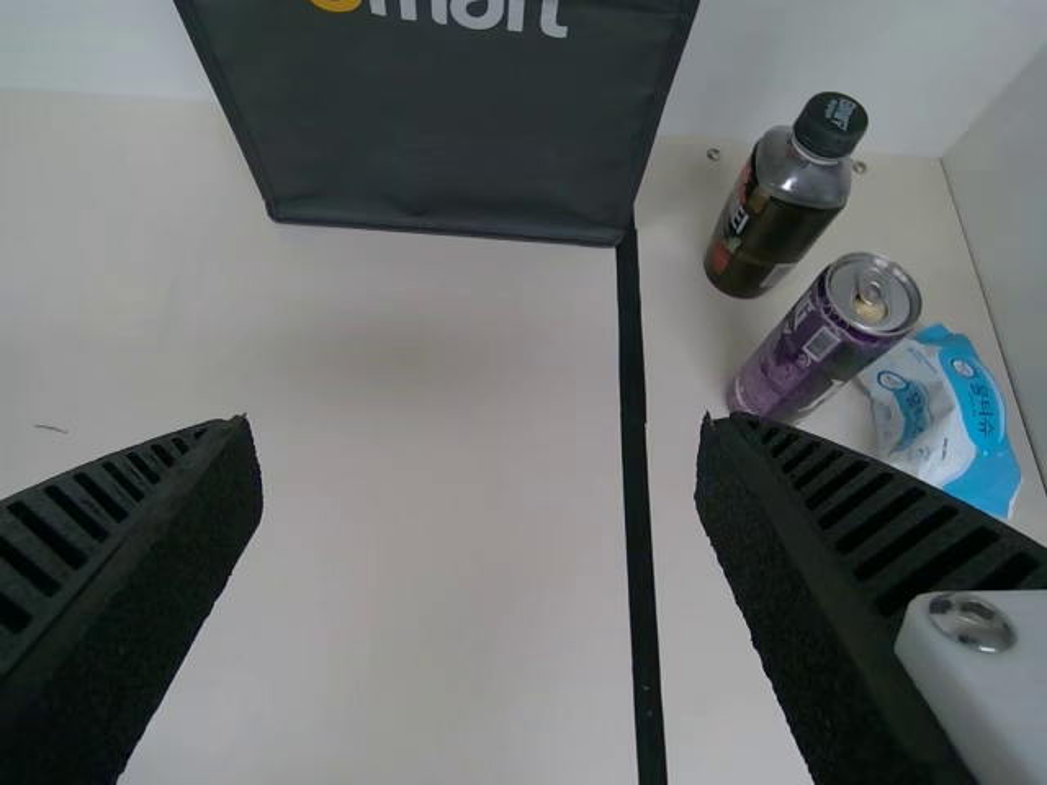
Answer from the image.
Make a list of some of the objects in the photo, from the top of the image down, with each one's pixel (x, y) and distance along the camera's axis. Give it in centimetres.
black fabric bag: [537, 120], 43.2 cm
dark plastic bottle: [795, 180], 42.0 cm
purple beverage can: [861, 306], 35.3 cm
blue white plastic package: [939, 416], 42.7 cm

